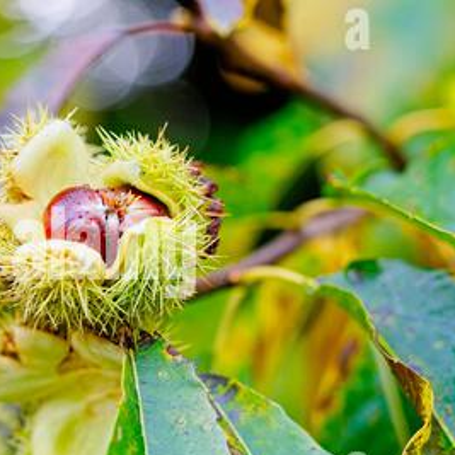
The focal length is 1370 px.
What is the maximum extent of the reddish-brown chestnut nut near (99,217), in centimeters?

2.4 centimeters.

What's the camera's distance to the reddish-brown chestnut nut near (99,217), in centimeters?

26.8 centimeters.

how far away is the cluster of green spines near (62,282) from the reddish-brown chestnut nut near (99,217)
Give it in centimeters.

1.7 centimeters.

